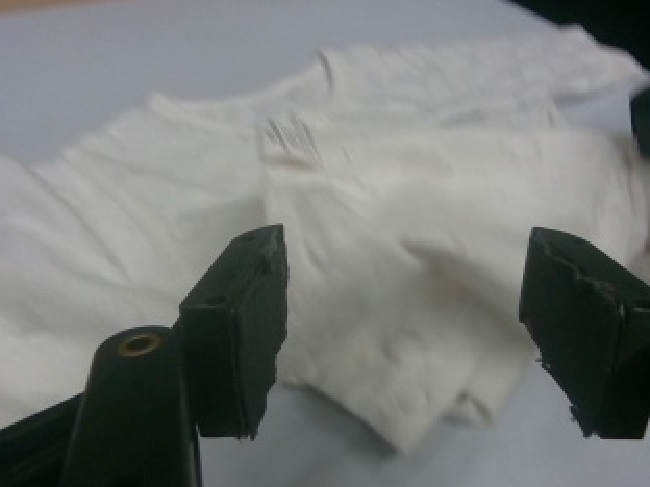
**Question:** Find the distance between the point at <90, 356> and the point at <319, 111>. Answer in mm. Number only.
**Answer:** 174

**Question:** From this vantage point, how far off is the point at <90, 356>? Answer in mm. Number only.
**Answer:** 154

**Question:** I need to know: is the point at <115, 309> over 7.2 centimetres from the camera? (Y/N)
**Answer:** Y

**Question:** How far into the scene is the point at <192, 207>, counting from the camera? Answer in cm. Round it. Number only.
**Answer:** 20

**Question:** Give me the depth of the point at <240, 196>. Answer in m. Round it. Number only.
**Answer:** 0.21

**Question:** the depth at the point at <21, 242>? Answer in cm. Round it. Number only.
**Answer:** 17

